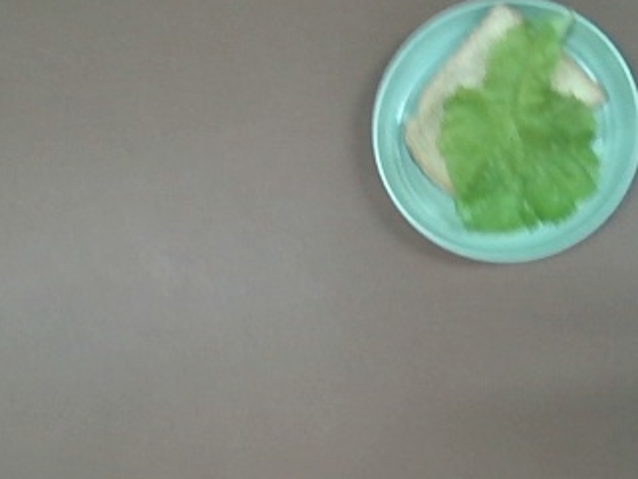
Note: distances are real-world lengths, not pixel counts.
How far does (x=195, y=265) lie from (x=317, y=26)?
0.217m

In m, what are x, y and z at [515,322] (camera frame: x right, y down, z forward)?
(0.154, 0.066, 0.608)

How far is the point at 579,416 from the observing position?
59.8cm

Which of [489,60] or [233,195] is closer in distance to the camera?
[489,60]

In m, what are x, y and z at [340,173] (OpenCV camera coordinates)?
(0.017, -0.052, 0.629)

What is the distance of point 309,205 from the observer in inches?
24.83

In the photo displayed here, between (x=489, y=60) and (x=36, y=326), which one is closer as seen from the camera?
(x=489, y=60)

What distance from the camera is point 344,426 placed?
0.616 m

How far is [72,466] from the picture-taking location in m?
0.638

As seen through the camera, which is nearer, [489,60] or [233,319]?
[489,60]

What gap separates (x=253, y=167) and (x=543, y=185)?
0.228 m

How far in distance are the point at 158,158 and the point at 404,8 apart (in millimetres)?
233

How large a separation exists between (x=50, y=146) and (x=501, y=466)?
45.8cm

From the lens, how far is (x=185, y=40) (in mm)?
650

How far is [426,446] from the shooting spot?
0.608 meters

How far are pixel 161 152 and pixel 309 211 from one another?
13.4 centimetres

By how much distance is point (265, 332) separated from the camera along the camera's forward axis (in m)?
0.628

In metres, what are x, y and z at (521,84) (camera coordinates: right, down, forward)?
(0.149, -0.113, 0.582)

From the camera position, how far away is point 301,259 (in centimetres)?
62.9

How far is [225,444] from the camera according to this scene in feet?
2.051

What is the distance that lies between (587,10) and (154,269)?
40.1 centimetres
